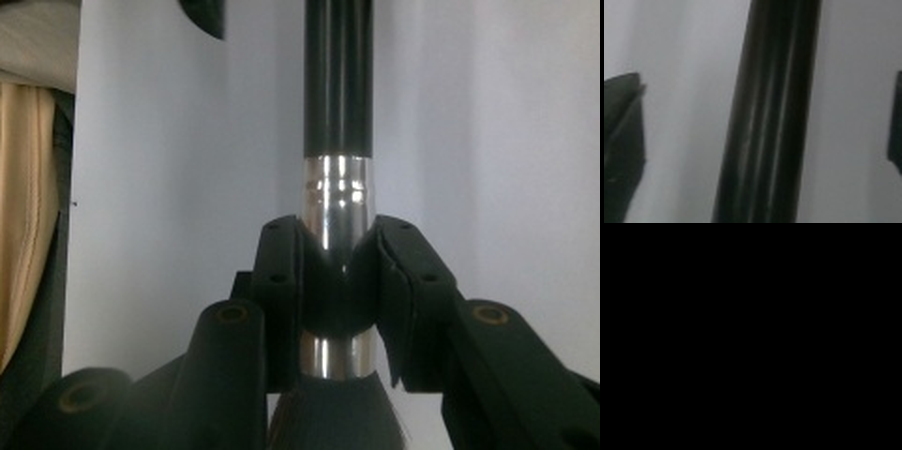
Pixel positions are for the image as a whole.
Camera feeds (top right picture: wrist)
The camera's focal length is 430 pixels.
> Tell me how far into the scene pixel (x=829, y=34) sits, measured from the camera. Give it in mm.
About 169 millimeters.
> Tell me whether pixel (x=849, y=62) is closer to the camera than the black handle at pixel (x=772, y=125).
No.
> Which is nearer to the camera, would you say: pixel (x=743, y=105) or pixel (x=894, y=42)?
Pixel (x=743, y=105).
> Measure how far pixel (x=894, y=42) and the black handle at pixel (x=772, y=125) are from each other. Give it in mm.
About 104 millimeters.
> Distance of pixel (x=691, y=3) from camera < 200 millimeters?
Yes.
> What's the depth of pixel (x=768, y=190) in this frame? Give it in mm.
About 85 millimeters.
